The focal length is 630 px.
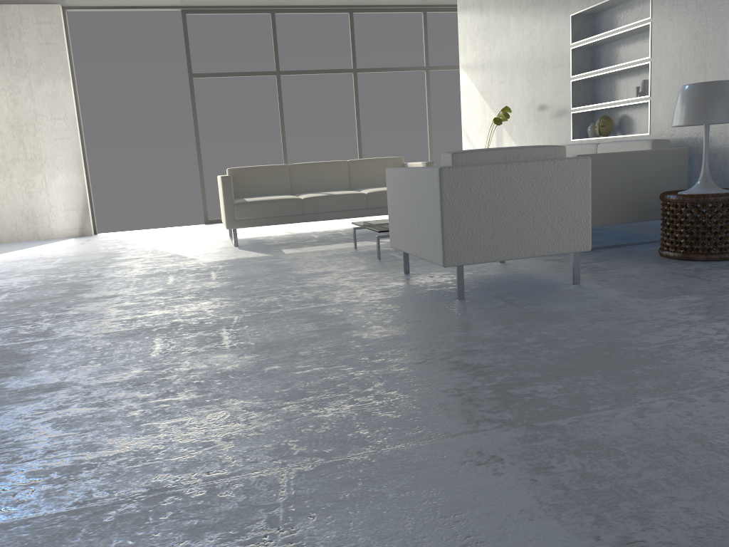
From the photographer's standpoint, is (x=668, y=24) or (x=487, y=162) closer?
(x=487, y=162)

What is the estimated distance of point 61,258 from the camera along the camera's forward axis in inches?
210

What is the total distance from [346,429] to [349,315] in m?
1.16

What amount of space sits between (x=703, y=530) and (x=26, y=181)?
24.4ft

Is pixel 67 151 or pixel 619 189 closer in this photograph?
pixel 619 189

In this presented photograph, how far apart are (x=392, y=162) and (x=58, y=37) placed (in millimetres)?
3928

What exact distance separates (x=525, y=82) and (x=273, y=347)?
4.45 m

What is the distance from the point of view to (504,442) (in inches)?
56.0

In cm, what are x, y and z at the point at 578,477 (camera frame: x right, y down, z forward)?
(42, 40, 125)

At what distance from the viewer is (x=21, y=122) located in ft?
22.5

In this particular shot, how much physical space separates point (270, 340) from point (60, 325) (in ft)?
3.69

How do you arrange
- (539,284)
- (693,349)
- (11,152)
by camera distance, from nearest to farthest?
(693,349) < (539,284) < (11,152)

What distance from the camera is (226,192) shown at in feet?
17.1

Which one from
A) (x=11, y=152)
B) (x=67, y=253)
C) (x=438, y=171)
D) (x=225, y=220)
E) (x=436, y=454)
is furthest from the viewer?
(x=11, y=152)

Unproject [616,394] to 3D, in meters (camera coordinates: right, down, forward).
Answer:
(0.66, 0.32, 1.65)

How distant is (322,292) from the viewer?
3.20 metres

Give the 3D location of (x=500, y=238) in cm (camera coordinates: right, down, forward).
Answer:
(61, -15, 283)

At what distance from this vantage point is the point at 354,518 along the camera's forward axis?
116 centimetres

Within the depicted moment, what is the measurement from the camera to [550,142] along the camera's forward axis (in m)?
5.51

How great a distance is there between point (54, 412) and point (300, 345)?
32.5 inches

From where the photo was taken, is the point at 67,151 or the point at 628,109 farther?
the point at 67,151

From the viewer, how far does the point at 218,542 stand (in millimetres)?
1114

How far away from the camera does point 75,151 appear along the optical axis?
7.03 m
